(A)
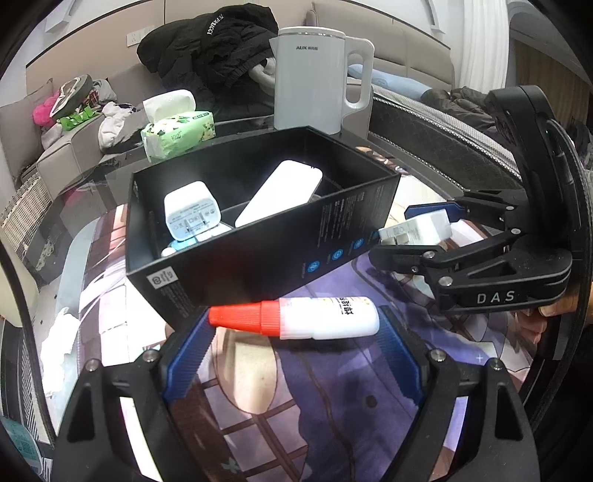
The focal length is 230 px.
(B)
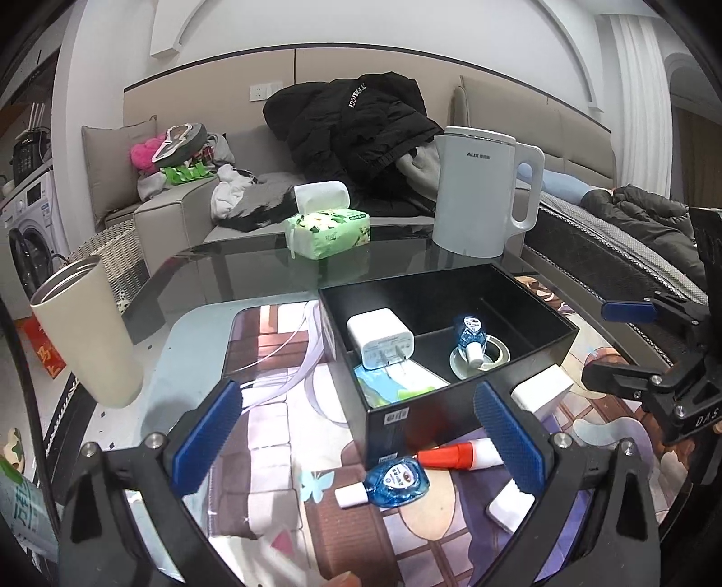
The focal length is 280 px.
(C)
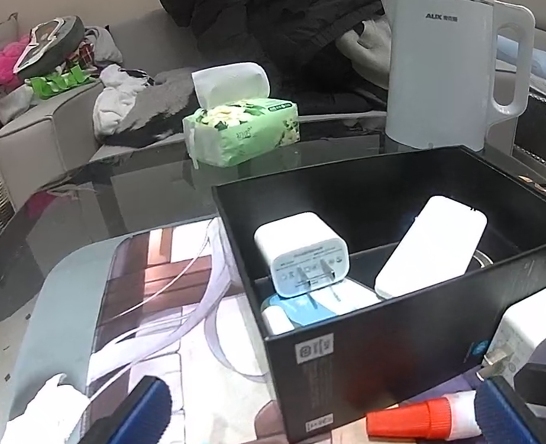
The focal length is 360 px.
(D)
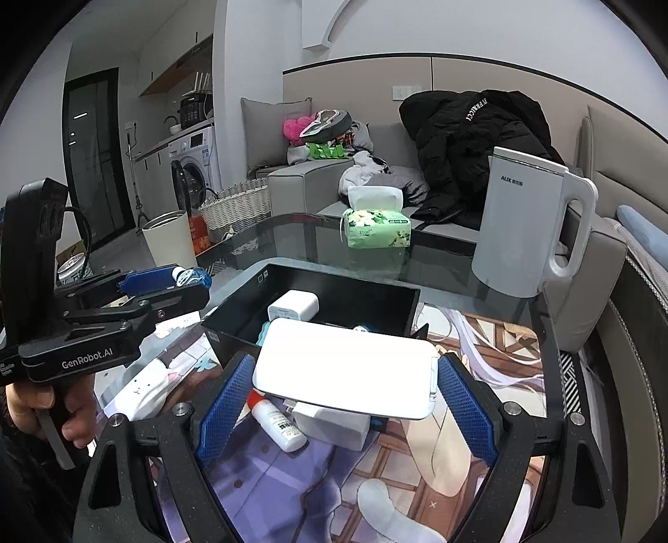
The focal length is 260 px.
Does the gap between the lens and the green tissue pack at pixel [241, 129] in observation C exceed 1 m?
no
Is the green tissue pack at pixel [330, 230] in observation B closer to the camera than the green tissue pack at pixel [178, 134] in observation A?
no
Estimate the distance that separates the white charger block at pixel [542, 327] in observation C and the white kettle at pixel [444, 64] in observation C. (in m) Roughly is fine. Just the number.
0.36
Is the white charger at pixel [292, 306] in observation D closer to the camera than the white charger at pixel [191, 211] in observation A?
no
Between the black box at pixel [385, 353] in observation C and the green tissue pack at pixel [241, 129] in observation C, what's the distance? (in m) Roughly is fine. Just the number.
0.33
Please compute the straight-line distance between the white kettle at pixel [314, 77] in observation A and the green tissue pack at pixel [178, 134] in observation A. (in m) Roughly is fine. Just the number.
0.26
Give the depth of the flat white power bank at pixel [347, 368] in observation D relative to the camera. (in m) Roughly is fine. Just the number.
0.11
